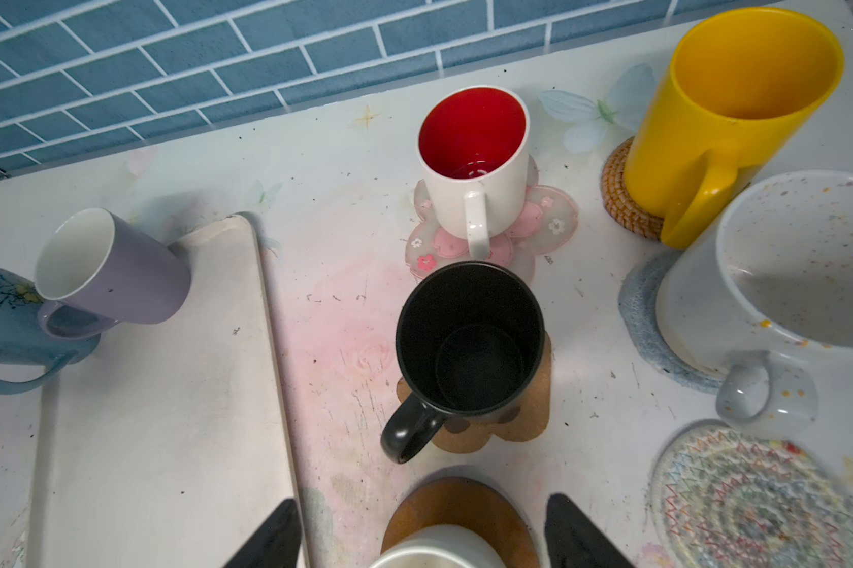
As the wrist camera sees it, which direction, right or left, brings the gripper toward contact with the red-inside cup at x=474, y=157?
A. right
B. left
A
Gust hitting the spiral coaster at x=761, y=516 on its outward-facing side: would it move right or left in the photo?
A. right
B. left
B
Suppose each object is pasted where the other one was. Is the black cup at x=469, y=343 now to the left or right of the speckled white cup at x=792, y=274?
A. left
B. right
B
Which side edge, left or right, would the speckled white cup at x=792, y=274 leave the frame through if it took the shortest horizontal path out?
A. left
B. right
B
